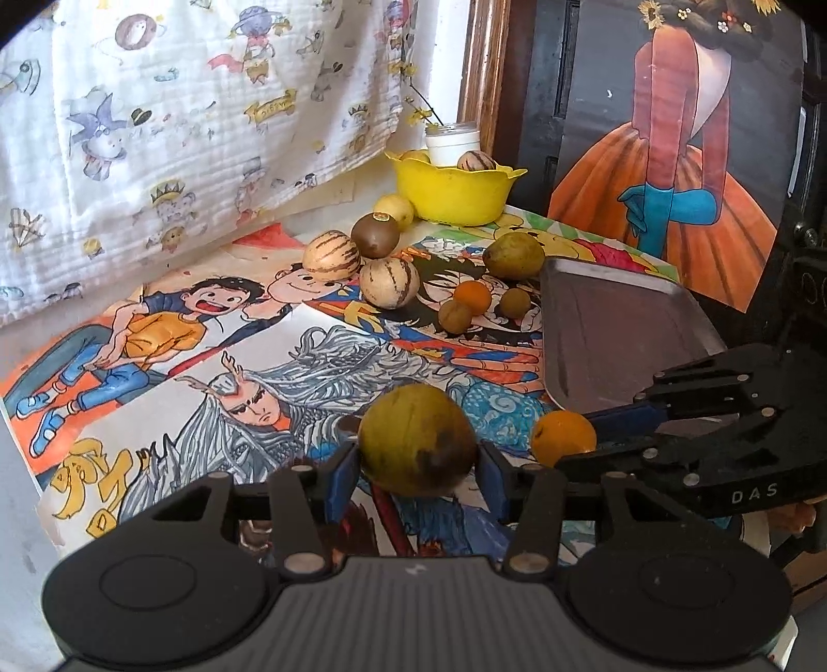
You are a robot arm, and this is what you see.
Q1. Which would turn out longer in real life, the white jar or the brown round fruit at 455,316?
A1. white jar

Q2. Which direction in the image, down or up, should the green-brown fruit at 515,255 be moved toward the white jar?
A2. up

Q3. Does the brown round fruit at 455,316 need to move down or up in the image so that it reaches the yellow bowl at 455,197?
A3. up

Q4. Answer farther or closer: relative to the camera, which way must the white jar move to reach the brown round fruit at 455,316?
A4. closer

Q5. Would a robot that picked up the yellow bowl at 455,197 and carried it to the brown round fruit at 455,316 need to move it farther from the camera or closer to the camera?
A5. closer

